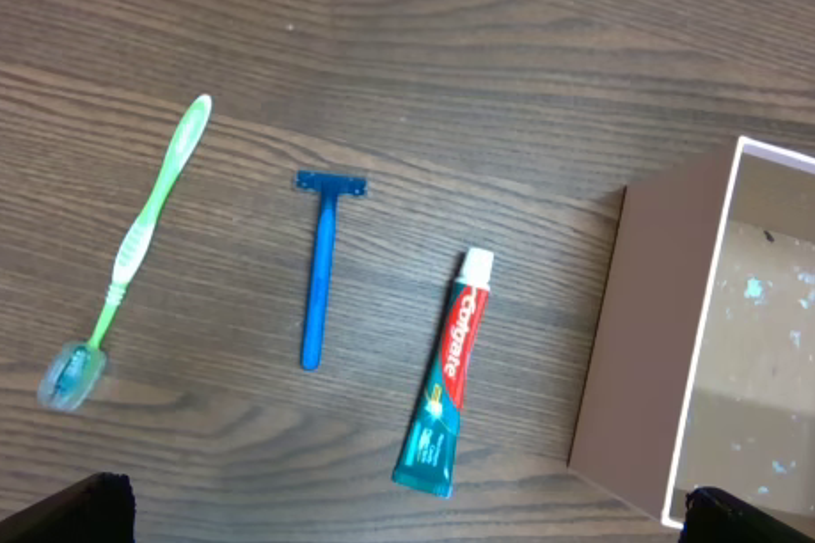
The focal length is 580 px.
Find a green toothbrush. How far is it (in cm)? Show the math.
Position in the image: (73, 373)
Endpoints: (55, 407), (209, 118)
Size in the image = √((209 - 55)² + (407 - 118)²) = 327 px
Actual size ≈ 17.8 cm
Depth = focal length × actual size / size in the image = 580 × 17.8 / 327 = 31.6 cm
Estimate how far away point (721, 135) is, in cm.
38.3
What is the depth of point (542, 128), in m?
0.363
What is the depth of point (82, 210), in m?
0.320
